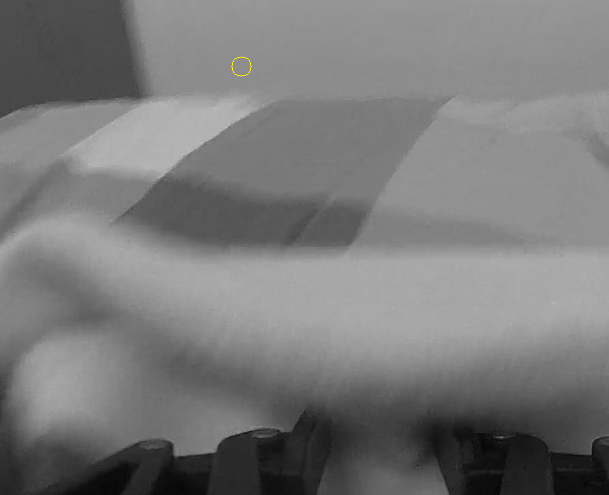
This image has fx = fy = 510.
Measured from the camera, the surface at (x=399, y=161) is 33 centimeters away.
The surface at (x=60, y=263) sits 16 centimeters from the camera.
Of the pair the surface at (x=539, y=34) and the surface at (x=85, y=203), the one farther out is the surface at (x=539, y=34).
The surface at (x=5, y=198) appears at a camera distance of 40 centimeters.
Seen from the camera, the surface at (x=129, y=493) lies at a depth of 7 centimeters.
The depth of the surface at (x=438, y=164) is 32 centimeters.
